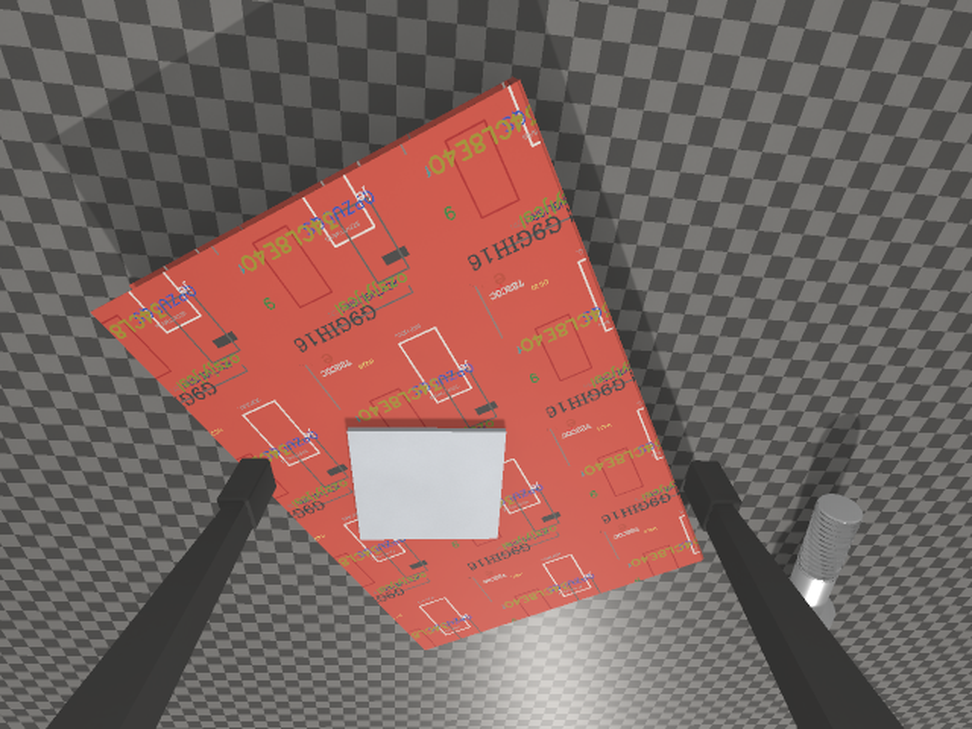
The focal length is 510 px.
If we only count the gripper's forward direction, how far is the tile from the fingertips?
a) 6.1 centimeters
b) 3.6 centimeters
a
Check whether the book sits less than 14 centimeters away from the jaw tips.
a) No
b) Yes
b
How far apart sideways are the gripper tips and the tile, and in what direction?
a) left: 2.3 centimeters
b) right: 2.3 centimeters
a
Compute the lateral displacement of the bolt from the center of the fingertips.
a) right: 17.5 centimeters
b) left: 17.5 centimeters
a
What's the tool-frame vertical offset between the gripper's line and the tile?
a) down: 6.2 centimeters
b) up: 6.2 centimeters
a
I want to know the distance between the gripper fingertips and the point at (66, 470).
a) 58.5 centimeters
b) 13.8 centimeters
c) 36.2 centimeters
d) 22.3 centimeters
d
